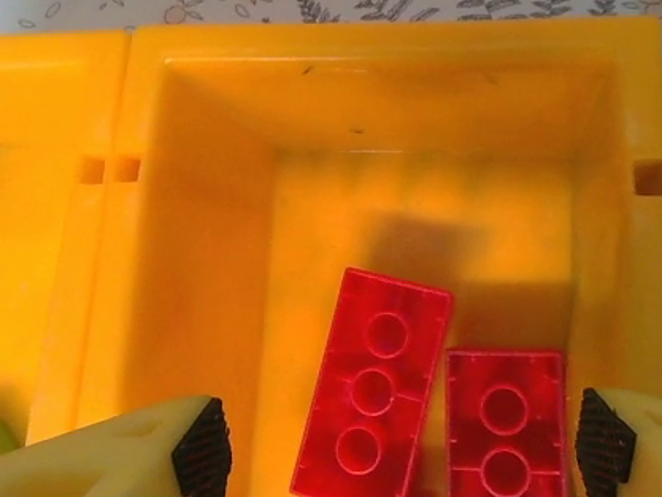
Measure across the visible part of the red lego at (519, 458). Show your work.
True size ~ 3.1 cm
Edge pixels: (448, 458), (564, 458)
Size in pixels = 564 - 448 = 116 px
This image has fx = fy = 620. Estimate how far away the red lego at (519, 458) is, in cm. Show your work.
Distance from the camera = focal length * true size / size in pixels = 620 * 3.1 / 116 = 16.6 cm
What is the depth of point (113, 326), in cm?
13.2
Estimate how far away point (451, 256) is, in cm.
19.8
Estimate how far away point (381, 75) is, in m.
0.144
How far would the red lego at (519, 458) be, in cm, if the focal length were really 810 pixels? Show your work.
Distance from the camera = focal length * true size / size in pixels = 810 * 3.1 / 116 = 21.6 cm
